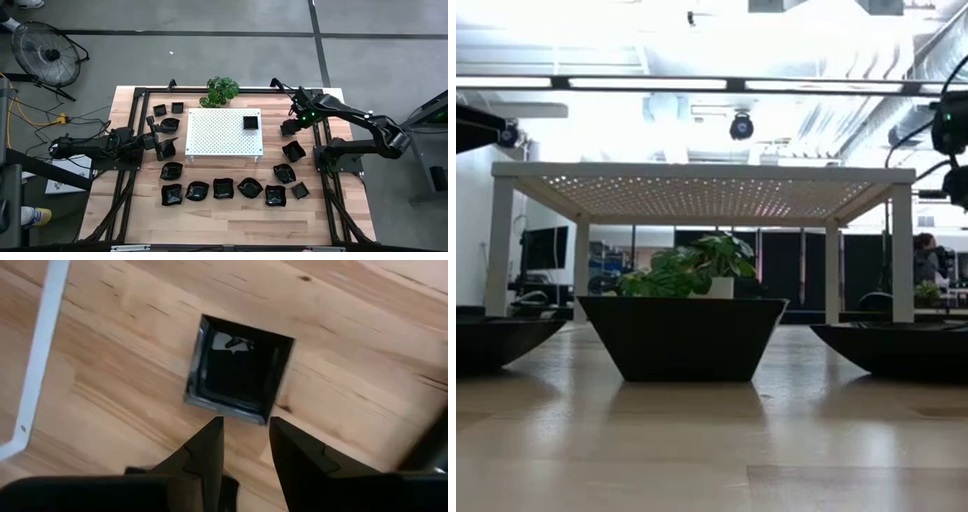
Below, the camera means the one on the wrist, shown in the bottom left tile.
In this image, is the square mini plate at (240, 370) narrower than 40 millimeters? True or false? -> False.
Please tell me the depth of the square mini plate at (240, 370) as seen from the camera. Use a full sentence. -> The square mini plate at (240, 370) sits 165 millimeters from the camera.
